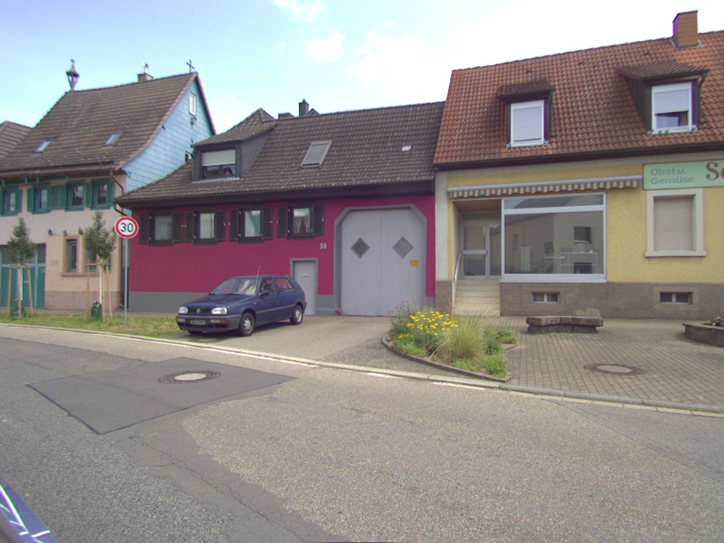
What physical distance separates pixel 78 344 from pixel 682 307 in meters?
15.3

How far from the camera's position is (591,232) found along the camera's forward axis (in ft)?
55.6

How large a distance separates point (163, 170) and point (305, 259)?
33.1 feet

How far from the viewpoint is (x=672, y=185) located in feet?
41.3

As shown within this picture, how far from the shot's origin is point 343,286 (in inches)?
630

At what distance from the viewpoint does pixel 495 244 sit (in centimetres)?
1808

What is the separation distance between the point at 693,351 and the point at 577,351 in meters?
1.88

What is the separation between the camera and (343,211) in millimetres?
15865

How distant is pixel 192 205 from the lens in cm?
1732

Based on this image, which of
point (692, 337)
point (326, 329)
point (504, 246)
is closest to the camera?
point (692, 337)

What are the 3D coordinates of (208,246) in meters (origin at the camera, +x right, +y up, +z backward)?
(-6.00, 0.94, -17.62)

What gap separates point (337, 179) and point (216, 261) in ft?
19.0

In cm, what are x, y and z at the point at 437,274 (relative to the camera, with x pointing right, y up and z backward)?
(247, -10, -1470)

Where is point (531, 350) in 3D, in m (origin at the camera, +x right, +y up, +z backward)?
(3.08, -1.40, -8.21)

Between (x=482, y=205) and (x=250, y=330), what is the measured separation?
28.9 ft

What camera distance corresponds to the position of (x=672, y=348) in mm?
8067

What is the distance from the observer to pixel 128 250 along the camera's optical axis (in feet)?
64.1

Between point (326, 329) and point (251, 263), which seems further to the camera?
point (251, 263)

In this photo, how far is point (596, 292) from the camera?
13.1 m

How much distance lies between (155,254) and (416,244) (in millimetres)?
10742

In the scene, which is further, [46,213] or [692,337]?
[46,213]

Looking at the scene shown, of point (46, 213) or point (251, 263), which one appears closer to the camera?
point (251, 263)

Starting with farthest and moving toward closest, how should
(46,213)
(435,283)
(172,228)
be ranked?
(46,213)
(172,228)
(435,283)
